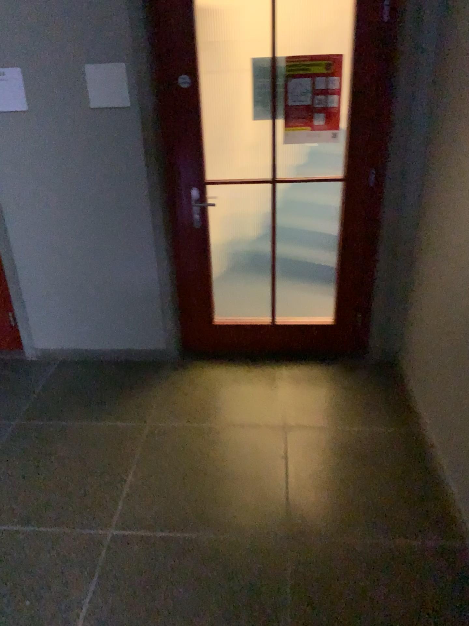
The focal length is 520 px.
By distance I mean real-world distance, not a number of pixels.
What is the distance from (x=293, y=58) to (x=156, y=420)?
77.6 inches

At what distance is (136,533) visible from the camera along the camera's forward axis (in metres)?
2.12

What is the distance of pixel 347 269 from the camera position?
10.0 ft

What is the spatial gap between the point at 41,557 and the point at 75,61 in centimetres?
227

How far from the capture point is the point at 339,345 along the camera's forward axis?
3279mm

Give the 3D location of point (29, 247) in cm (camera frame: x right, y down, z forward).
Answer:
(-120, -35, 306)

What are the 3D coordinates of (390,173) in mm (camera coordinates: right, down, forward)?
(827, -696, 2738)

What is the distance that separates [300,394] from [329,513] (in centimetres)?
85

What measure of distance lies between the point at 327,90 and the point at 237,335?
1.50m

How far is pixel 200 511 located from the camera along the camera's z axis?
2215mm

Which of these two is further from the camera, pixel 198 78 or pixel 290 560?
pixel 198 78

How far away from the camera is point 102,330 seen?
10.8 ft

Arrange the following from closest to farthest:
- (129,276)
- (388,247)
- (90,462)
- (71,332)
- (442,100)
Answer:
(442,100), (90,462), (388,247), (129,276), (71,332)

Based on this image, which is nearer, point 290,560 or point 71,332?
point 290,560

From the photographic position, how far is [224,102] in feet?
12.6

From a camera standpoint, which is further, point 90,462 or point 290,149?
point 290,149

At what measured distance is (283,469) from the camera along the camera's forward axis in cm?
241

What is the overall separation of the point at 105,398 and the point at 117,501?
785mm

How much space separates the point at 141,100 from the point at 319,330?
169cm

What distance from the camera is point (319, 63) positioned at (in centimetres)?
257

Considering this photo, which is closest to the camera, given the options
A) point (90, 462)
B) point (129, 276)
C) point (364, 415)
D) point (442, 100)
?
point (442, 100)

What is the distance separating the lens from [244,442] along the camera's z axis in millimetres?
2584

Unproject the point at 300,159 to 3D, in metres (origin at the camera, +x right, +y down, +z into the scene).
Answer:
(0.36, -0.79, 2.81)
